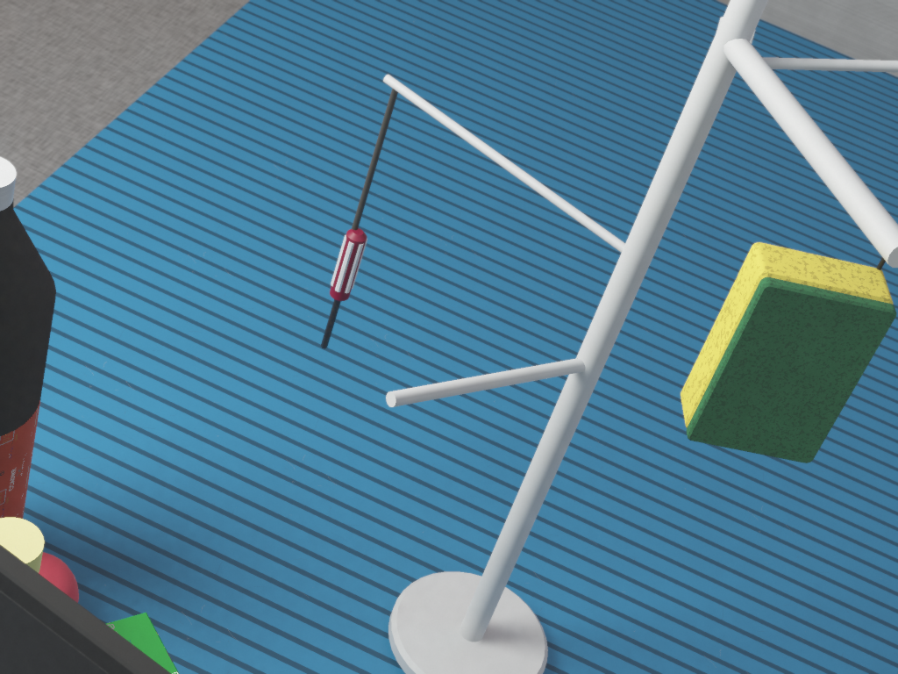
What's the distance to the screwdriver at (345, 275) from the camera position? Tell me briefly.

About 1007 mm.

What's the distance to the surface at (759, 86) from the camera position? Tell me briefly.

About 756 mm.

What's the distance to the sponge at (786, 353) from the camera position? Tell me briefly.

About 676 mm.

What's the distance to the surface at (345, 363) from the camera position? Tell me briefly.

About 1272 mm.

